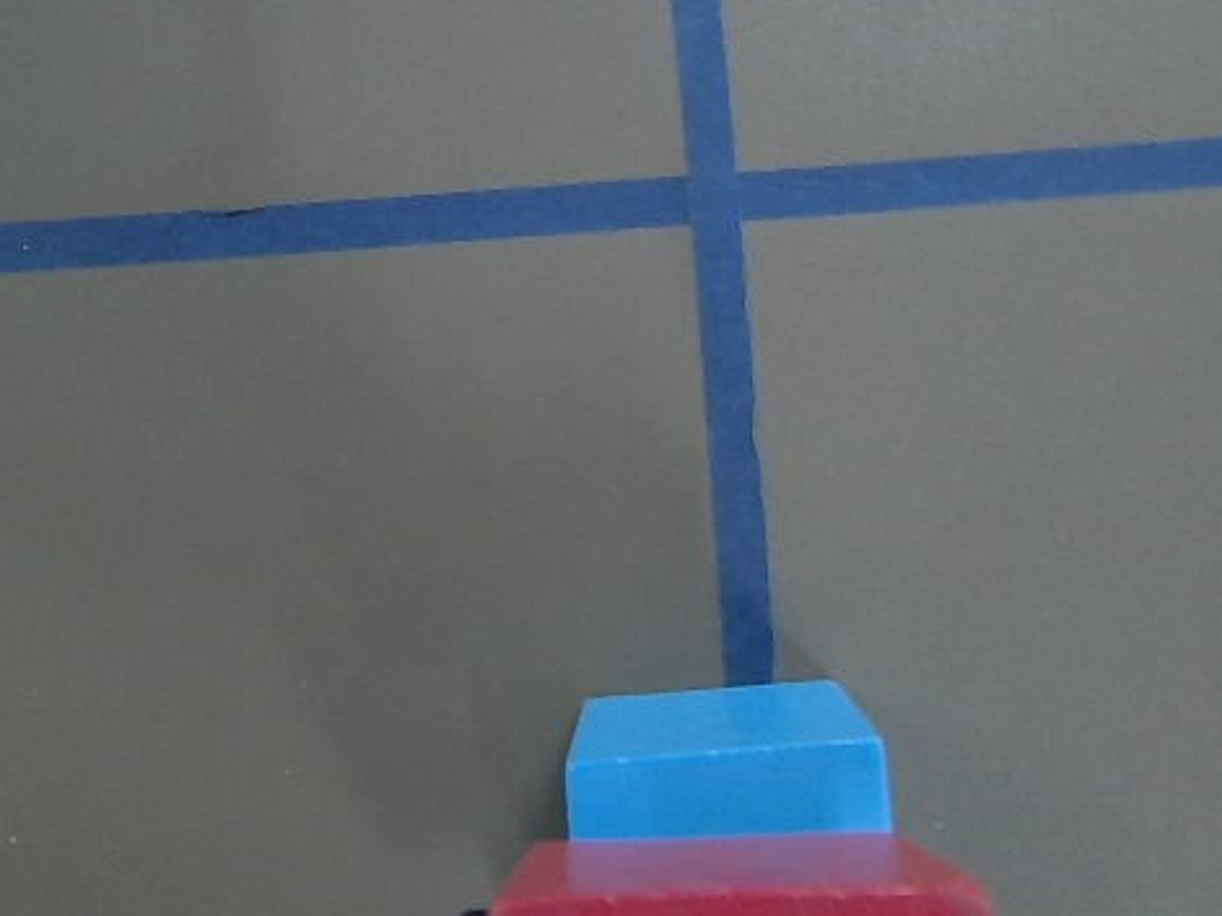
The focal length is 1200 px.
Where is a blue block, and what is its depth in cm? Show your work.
Position in the image: (738, 761)
Edge pixels: (566, 765), (882, 755)
Apparent size = √((882 − 566)² + (765 − 755)²) = 316 px
Actual size ≈ 4.6 cm
Depth = focal length × actual size ÷ apparent size = 1200 × 4.6 ÷ 316 = 17.5 cm
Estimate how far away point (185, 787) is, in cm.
22.7
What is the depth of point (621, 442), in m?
0.233
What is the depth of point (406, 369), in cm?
23.4
